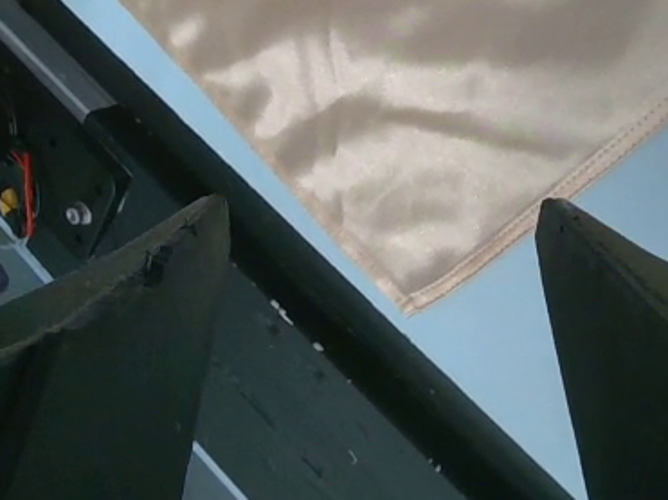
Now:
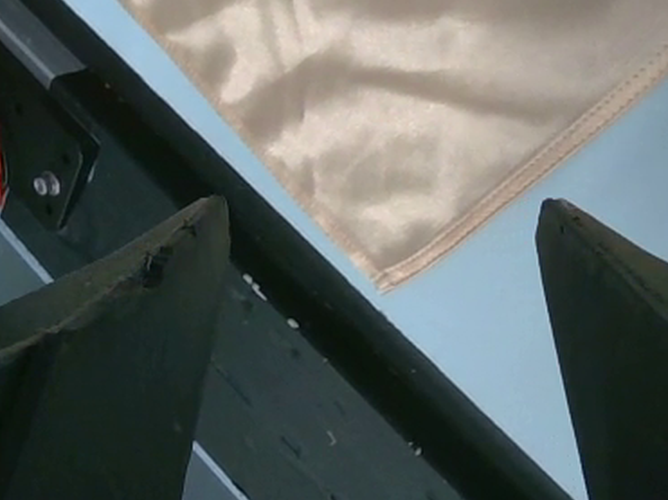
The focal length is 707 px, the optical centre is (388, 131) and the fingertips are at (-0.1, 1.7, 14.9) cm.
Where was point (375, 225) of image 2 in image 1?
[401, 252]
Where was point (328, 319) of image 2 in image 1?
[352, 342]
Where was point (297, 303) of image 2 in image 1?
[322, 327]
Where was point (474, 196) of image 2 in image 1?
[496, 226]
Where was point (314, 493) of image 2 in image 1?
out of view
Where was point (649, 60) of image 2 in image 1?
[657, 103]
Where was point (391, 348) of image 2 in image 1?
[413, 369]
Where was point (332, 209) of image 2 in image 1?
[360, 238]
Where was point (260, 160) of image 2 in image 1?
[291, 192]
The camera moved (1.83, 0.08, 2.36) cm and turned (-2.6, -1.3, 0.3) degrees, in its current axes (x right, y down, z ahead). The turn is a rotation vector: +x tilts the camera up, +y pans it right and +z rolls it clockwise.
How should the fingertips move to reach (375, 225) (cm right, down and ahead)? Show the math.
In image 1: (401, 252)
Lens distortion: small
Corrected for the turn = (401, 252) rotated by (2.6, 1.3, -0.3) degrees = (417, 219)
Disparity in x = 417 - 375 = 42 px
Pixels from centre = 417 - 388 = 29 px
Depth = (focal length * move right - pixels from centre * move ahead) / disparity = (707 * 1.83 - 29 * 2.36) / 42 = (1293.81 - 68.44) / 42 = 1225.37 / 42 = 29.2 cm
Right of the camera = (x - centre x) * depth / focal length = (375 - 388) * 29.2 / 707 = -0.5 cm
Down from the camera = (y - centre y) * depth / focal length = (225 - 131) * 29.2 / 707 = 3.9 cm
Offset = (right, down, depth) - fingertips = (-0.5, 3.9, 29.2) - (-0.1, 1.7, 14.9) = (-0.4, 2.2, 14.3) cm
Would the fingertips close on that exact spot? no
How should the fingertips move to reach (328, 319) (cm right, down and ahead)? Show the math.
In image 1: (352, 342)
Lens distortion: small
Corrected for the turn = (352, 342) rotated by (2.6, 1.3, -0.3) degrees = (369, 307)
Disparity in x = 369 - 328 = 41 px
Pixels from centre = 369 - 388 = -19 px
Depth = (focal length * move right - pixels from centre * move ahead) / disparity = (707 * 1.83 - (-19) * 2.36) / 41 = (1293.81 - (-44.84)) / 41 = 1338.65 / 41 = 32.7 cm
Right of the camera = (x - centre x) * depth / focal length = (328 - 388) * 32.7 / 707 = -2.8 cm
Down from the camera = (y - centre y) * depth / focal length = (319 - 131) * 32.7 / 707 = 8.7 cm
Offset = (right, down, depth) - fingertips = (-2.8, 8.7, 32.7) - (-0.1, 1.7, 14.9) = (-2.7, 7.0, 17.8) cm
Would the fingertips close on that exact spot? no
